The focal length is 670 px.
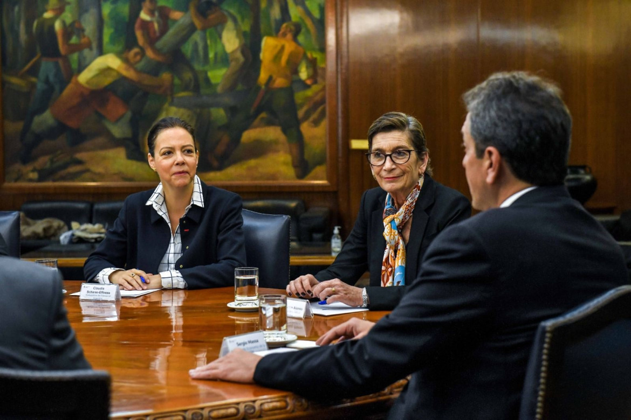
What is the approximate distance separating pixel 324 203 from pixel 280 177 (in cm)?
61

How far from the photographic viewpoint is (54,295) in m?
1.11

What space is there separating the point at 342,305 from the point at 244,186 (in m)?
5.67

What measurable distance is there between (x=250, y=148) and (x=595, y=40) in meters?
4.28

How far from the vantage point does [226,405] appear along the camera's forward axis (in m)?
1.34

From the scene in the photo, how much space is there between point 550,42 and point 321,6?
8.94 feet

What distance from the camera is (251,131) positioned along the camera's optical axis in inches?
311

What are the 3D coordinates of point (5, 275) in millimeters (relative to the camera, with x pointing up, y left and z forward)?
(-114, 541, 1168)

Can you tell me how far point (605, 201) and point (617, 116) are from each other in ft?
3.39

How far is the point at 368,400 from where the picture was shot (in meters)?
1.50

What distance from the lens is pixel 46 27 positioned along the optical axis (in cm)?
788

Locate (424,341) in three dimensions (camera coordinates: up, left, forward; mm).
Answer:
(-258, -214, 1309)

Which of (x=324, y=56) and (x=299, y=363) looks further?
(x=324, y=56)

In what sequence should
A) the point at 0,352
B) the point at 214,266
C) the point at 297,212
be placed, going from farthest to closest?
the point at 297,212 → the point at 214,266 → the point at 0,352

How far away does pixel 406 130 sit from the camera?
2.80 metres

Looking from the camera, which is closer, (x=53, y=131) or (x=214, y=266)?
(x=214, y=266)

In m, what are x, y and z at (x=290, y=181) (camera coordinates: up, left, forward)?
(0.34, 0.30, 7.89)

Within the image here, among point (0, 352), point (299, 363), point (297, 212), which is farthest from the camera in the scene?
point (297, 212)

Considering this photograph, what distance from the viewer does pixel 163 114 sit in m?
7.89

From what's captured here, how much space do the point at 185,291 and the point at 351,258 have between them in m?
0.74

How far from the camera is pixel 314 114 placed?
25.8 feet

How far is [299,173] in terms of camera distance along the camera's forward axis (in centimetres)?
790
